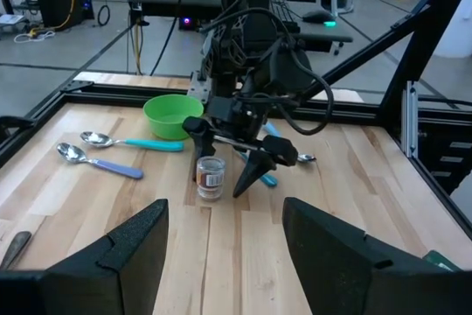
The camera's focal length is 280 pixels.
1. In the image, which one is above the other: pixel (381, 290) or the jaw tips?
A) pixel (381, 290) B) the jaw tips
B
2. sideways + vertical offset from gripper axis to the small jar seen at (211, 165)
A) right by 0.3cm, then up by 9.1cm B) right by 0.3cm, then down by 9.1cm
B
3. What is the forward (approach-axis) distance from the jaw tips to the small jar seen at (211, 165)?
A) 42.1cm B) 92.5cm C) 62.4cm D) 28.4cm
D
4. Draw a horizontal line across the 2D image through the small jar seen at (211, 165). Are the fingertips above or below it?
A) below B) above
A
